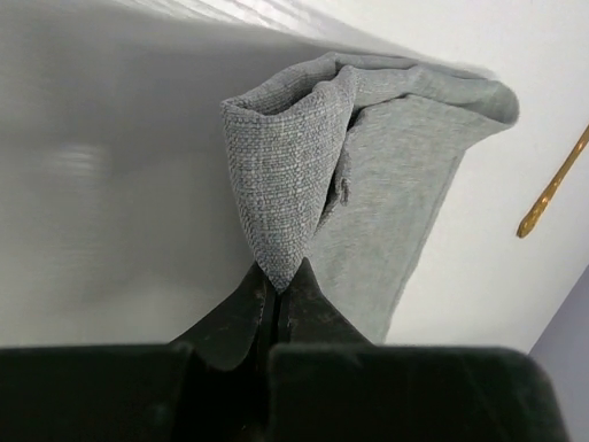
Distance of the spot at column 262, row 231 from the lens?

Estimated at 11.9 cm.

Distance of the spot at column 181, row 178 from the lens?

Estimated at 18.9 cm.

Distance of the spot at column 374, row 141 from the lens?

Estimated at 23.0 cm.

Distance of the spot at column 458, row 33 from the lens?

Estimated at 24.4 cm.

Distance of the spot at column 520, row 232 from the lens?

Estimated at 44.7 cm.

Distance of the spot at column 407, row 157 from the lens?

Estimated at 25.2 cm.

